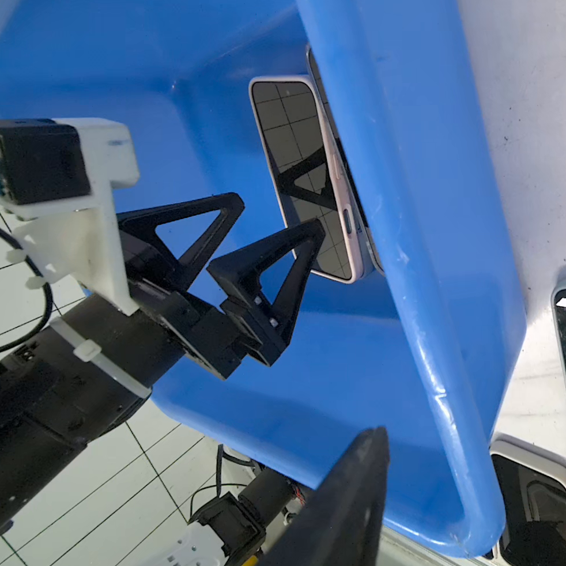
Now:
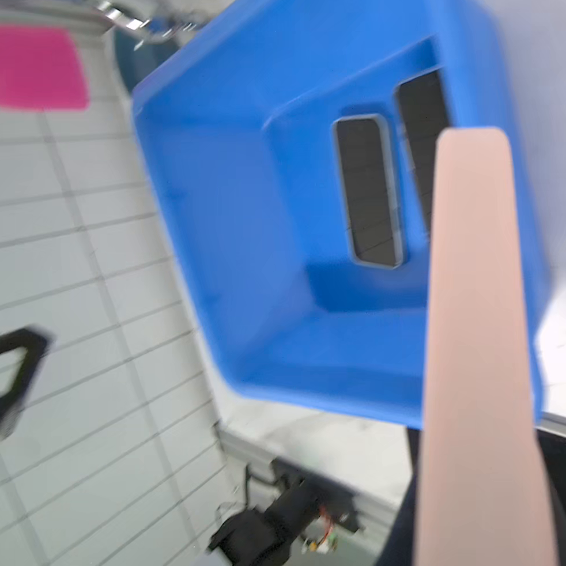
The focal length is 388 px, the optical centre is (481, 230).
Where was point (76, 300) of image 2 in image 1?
[0, 284]
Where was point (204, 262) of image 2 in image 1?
hidden
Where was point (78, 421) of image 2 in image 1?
hidden
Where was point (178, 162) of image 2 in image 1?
hidden
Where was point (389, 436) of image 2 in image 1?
hidden
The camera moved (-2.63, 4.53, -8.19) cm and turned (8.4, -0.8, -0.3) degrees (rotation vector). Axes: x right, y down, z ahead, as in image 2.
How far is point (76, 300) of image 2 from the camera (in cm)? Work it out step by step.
Match in image 1: (0, 284)
Lens distortion: small
Without the rotation = (0, 284) rotated by (-8.4, 0.8, 0.3) degrees = (-2, 340)
Parallax in x = -2 − 76 = -78 px
Pixels from centre = -2 − 481 = -483 px
Depth = (focal length × move right − pixels from centre × move ahead) ÷ parallax = (388 × (-2.63) − (-483) × (-8.19)) ÷ (-78) = (-1020.44 − 3955.77) ÷ (-78) = -4976.21 ÷ (-78) = 63.8 cm
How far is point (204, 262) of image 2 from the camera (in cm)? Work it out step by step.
Match in image 1: hidden, so can't triangulate
Depth by eye ≈ 41.7 cm
